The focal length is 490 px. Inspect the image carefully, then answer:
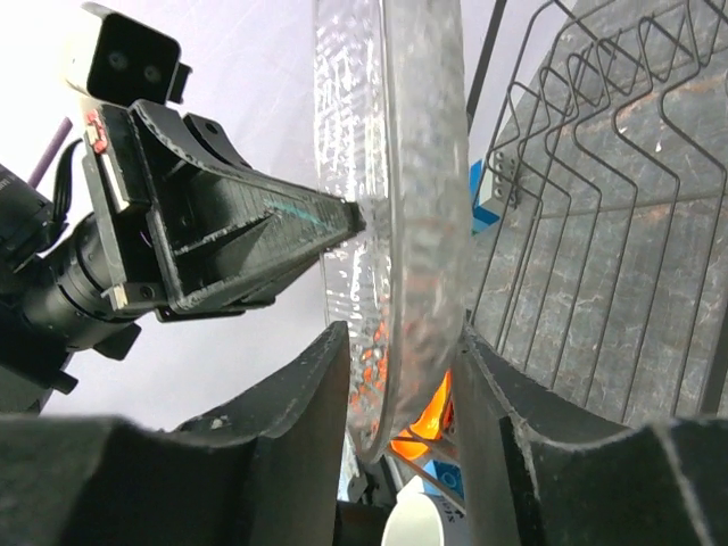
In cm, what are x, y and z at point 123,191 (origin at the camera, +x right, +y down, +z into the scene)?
(-10.2, -3.5, 21.9)

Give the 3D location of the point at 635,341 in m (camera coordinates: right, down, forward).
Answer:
(0.181, 0.046, 0.312)

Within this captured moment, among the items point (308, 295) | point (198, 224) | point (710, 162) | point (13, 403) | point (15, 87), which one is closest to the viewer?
point (198, 224)

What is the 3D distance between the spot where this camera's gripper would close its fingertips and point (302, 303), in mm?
559

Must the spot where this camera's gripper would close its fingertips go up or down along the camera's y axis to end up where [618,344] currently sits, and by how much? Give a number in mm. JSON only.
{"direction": "down", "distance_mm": 32}

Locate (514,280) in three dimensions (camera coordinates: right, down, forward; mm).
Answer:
(135, 7, 430)

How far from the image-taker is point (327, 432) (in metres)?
0.100

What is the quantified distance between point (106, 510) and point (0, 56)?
2.074 feet

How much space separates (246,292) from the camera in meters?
0.216

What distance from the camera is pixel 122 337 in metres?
0.300

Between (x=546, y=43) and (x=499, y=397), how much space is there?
1.891ft

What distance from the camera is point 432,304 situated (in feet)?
0.383

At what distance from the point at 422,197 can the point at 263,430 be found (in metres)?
0.065

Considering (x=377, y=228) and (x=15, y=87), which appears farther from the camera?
(x=15, y=87)

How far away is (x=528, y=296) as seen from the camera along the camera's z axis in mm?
423

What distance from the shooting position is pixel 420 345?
0.386 feet

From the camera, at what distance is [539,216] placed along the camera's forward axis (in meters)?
0.442

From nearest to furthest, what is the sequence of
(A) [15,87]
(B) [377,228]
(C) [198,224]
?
1. (B) [377,228]
2. (C) [198,224]
3. (A) [15,87]

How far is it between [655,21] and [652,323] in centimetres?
24.4

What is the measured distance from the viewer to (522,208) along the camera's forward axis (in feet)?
1.559

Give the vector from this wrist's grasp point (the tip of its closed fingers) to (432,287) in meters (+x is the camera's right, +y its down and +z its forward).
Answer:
(0.005, -0.014, -0.033)

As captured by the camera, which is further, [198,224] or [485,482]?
[198,224]

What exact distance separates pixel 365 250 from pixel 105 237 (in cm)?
11.5

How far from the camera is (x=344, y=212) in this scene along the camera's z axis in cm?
19.3

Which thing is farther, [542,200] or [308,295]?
[308,295]

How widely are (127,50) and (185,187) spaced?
80 mm

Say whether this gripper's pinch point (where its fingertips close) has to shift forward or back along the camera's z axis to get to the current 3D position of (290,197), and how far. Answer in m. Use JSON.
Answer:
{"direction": "forward", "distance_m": 0.055}
